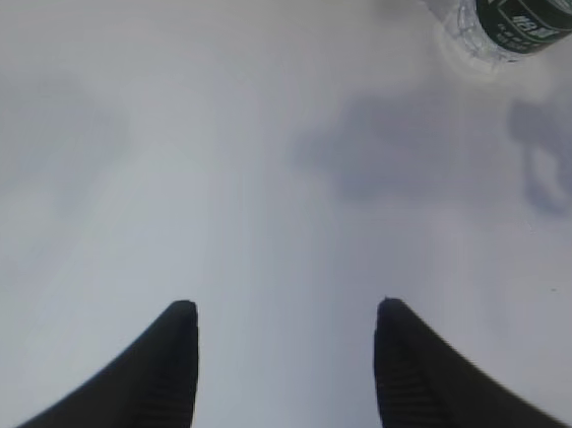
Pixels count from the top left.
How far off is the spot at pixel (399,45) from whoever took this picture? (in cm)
about 32.1 centimeters

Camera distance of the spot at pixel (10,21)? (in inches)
about 11.6 inches

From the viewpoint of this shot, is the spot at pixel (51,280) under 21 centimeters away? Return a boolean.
false

